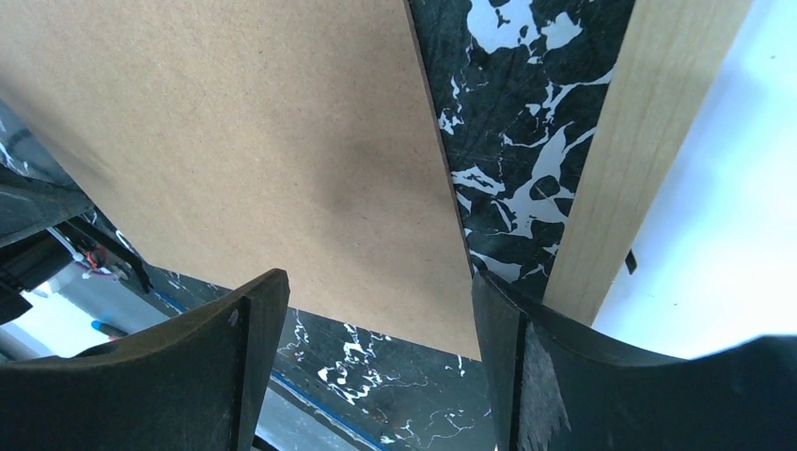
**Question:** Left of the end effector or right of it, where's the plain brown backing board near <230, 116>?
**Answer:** Left.

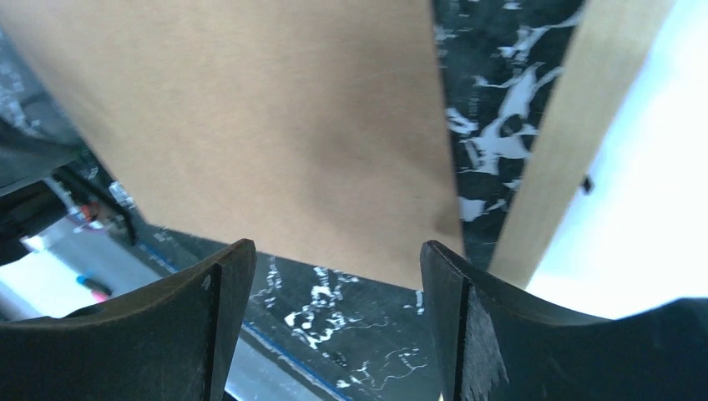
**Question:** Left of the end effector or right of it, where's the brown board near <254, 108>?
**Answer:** Left.

